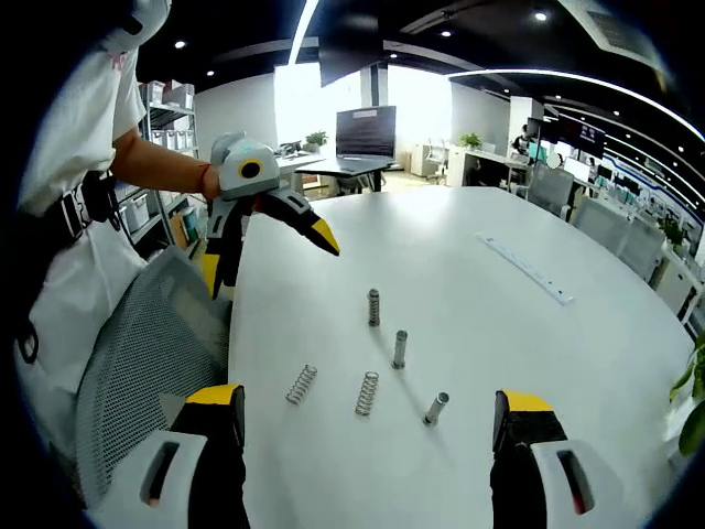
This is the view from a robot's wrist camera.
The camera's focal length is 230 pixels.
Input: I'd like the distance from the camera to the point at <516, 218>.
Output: 67.0 centimetres
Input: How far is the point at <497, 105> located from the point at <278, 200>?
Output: 639.3 centimetres
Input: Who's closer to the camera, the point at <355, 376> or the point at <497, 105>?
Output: the point at <355, 376>
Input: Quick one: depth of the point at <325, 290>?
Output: 38.7 centimetres
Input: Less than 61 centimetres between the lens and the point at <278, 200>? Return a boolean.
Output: true
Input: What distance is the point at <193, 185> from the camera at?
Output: 26.8 centimetres
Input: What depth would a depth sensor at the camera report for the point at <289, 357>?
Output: 27.9 centimetres
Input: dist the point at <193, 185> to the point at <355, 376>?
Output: 36.1 centimetres
